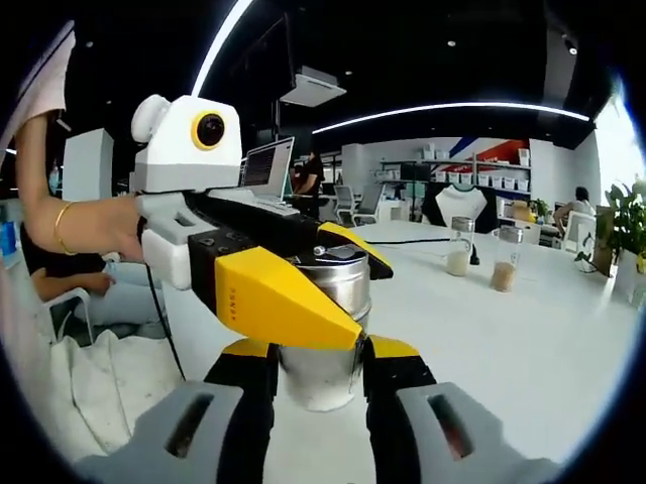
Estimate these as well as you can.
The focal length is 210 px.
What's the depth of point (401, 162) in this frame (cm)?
512 centimeters
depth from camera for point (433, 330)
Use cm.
22 centimeters
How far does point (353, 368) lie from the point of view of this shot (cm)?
9 centimeters
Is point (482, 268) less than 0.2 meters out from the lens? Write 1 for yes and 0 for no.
0
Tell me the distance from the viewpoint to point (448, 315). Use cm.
25 centimeters
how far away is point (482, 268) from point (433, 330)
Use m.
0.31 meters
